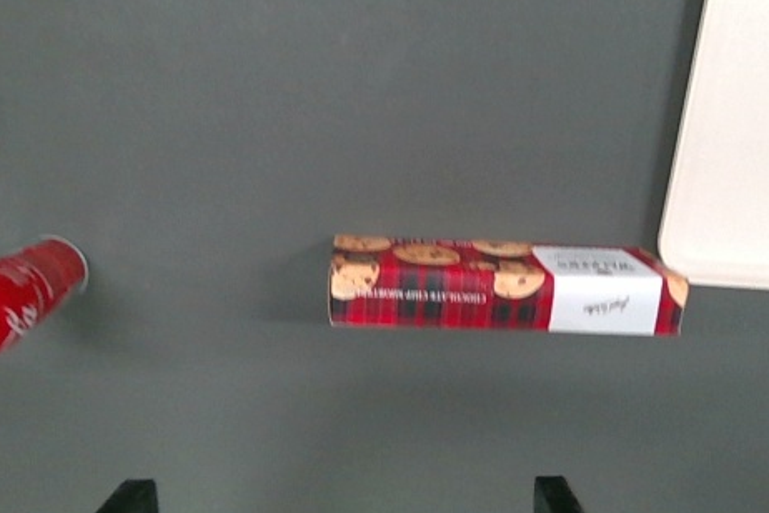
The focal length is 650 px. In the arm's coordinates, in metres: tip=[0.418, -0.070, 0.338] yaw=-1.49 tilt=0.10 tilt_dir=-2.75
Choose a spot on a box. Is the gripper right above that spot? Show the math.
Box: at (386, 280)
Spot straight below the gripper: (356, 233)
Gap right in the picture ~ 0.019 m
Gap up in the picture ~ -0.015 m
Picture right, in the arm's axes = (cos(yaw), sin(yaw)) = (cos(-1.49), sin(-1.49)) = (0.081, -0.997)
Picture up, in the arm's axes = (-sin(yaw), cos(yaw)) = (0.997, 0.081)
Move = gap right * picture right + gap up * picture up = 0.019 * (0.081, -0.997) + (-0.015) * (0.997, 0.081) = (-0.013, -0.020) m
Target = tip + move = (0.418, -0.070) + (-0.013, -0.020) = (0.405, -0.090) m
Distance to move = sqrt((-0.013)**2 + (-0.020)**2) = 0.024 m
Lined up (within 0.02 m)? 0.024 >= 0.02, so no
